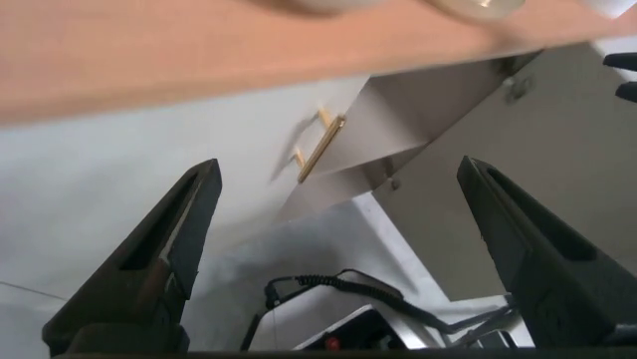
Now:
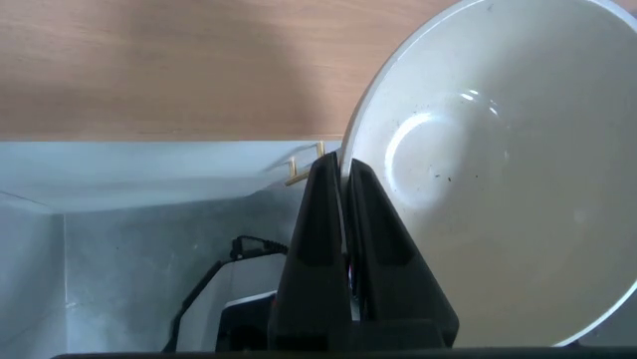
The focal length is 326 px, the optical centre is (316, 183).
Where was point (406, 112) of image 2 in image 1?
out of view
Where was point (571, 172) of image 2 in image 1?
out of view
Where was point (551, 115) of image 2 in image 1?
out of view
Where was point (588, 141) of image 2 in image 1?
out of view
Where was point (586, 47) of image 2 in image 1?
out of view
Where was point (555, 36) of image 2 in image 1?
out of view
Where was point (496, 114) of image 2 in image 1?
out of view
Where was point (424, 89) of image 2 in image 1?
out of view
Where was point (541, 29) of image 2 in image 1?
out of view
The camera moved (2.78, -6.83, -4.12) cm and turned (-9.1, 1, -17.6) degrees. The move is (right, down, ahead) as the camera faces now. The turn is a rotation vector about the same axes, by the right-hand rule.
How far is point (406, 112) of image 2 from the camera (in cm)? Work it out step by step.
In image 1: out of view, so can't triangulate
Depth ≈ 17.8 cm
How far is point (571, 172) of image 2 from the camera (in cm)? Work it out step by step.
In image 1: out of view, so can't triangulate
Depth ≈ 18.1 cm
